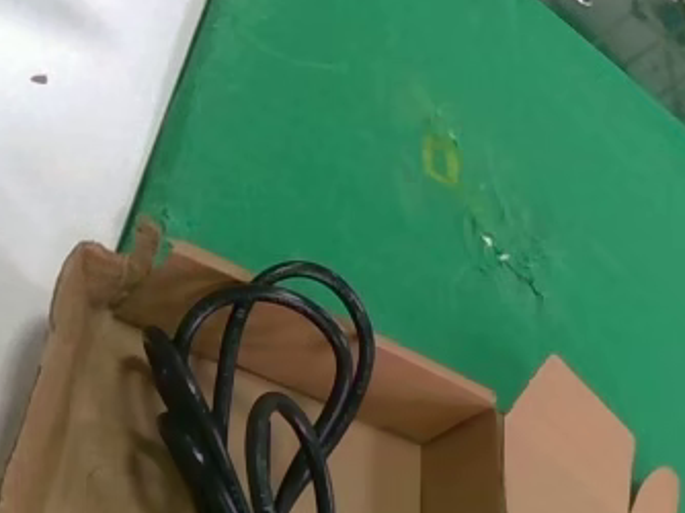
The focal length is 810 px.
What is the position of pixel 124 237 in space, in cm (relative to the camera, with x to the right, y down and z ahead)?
(-9.6, -0.8, 36.5)

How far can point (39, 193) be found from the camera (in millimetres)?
350

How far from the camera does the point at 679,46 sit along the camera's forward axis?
383.0cm

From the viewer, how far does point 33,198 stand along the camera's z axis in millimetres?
347

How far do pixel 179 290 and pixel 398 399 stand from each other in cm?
11.9

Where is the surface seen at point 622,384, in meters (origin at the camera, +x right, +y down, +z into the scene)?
(0.201, 0.092, 0.560)

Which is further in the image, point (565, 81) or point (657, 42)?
point (657, 42)

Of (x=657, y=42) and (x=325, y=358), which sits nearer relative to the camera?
(x=325, y=358)

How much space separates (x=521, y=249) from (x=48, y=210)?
325mm

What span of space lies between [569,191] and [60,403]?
463 millimetres

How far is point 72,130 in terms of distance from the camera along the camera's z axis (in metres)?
0.377

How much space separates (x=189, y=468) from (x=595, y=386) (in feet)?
1.092

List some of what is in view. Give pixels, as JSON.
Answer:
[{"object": "cord", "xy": [257, 497]}]

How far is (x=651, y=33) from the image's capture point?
3.669 m

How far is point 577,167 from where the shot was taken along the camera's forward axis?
667mm

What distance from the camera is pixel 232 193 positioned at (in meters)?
0.409

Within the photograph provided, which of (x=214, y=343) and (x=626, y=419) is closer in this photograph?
(x=214, y=343)

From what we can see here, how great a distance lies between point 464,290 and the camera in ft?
1.615
